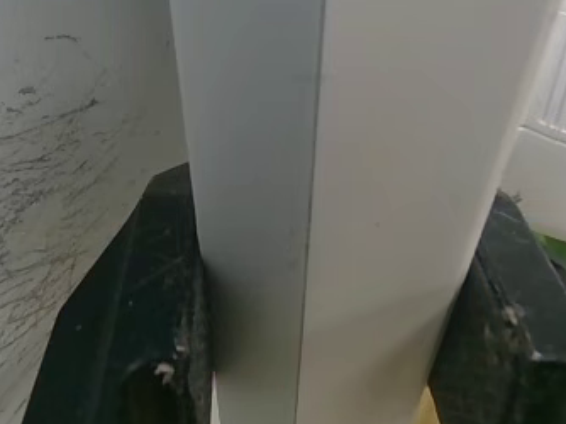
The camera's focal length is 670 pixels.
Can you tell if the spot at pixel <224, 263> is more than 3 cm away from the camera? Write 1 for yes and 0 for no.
1
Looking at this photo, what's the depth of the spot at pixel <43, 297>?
11.2 cm
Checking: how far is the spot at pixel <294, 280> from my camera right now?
6.6 cm
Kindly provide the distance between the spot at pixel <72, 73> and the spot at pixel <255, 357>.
4.7 cm
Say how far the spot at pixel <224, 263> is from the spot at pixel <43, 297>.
5.7 cm
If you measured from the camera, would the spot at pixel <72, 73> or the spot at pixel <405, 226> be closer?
the spot at pixel <405, 226>
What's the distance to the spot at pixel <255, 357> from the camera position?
7.7 cm
